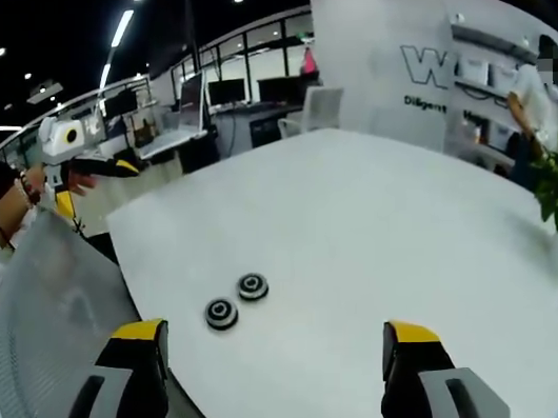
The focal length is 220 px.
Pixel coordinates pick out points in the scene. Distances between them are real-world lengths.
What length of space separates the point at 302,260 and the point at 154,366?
295 mm

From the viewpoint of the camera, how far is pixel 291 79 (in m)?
2.963

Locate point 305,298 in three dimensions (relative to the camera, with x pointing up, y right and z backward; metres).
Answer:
(-0.121, 0.037, -0.282)

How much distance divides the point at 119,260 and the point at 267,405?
0.381 m

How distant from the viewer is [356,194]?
0.517 meters

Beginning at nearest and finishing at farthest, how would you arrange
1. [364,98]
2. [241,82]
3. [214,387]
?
[214,387], [364,98], [241,82]

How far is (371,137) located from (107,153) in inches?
151.73

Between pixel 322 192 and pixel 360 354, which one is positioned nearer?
pixel 360 354

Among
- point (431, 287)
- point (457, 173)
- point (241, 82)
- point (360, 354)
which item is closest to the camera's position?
point (360, 354)

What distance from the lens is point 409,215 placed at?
1.405 feet

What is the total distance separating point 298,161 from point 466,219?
54.6 cm

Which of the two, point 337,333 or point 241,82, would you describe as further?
point 241,82

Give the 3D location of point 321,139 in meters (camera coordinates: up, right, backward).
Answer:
(0.326, 0.200, -0.995)

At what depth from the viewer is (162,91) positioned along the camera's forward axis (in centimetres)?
423.5

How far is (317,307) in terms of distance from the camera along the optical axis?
0.266 m

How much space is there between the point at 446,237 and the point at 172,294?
51.1 cm

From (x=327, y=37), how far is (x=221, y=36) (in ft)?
8.650

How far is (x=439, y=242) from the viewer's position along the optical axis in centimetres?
34.3

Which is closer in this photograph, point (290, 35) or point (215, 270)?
point (215, 270)

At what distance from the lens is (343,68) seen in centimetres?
209.0

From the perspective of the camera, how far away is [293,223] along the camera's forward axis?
16.99 inches

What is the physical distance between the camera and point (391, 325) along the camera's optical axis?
0.298 feet

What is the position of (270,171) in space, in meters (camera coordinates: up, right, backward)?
(0.116, -0.027, -0.673)
